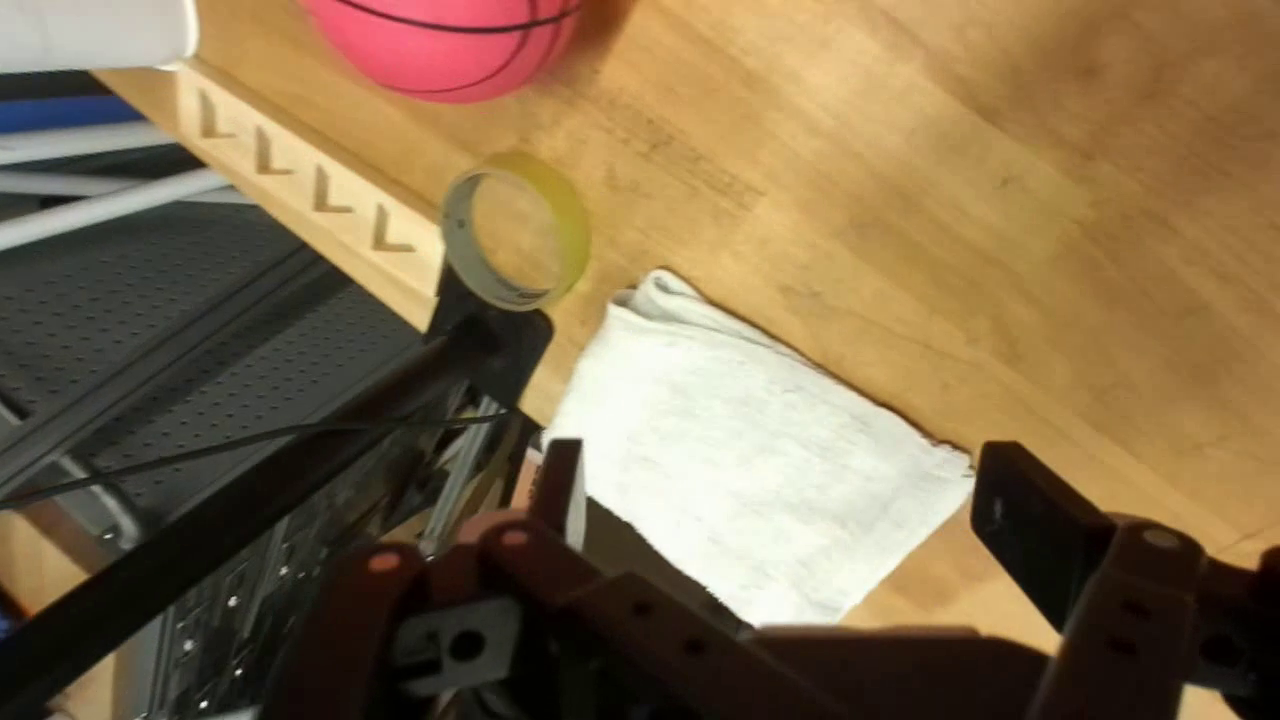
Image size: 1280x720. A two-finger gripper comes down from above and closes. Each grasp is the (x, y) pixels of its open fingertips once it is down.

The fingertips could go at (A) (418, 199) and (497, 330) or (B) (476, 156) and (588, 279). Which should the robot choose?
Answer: B

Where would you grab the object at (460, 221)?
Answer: [[477, 157], [562, 300]]

